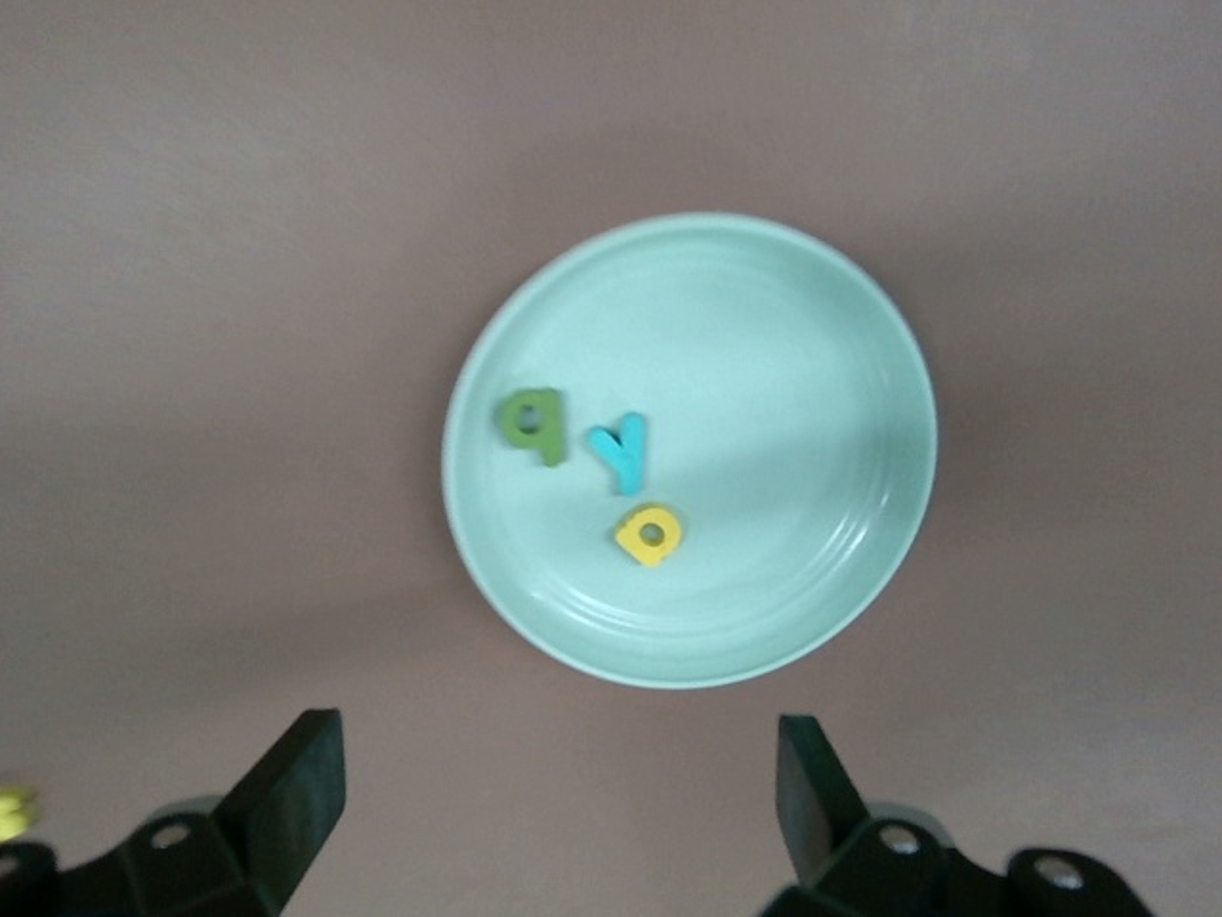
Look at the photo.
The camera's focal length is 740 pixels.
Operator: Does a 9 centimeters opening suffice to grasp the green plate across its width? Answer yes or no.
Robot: no
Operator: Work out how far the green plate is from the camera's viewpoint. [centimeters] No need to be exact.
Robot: It's about 31 centimeters away.
